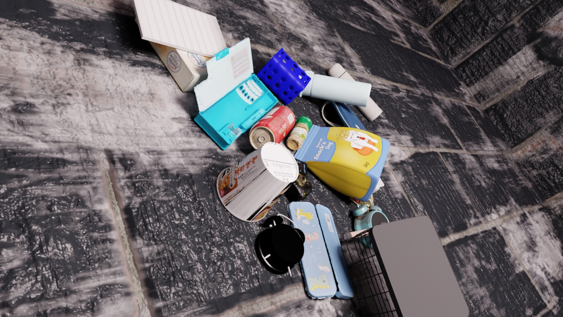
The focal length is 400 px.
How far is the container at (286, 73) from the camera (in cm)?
107.0
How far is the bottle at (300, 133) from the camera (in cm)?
100.7
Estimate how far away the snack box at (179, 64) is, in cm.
88.6
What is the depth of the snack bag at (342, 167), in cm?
100.5
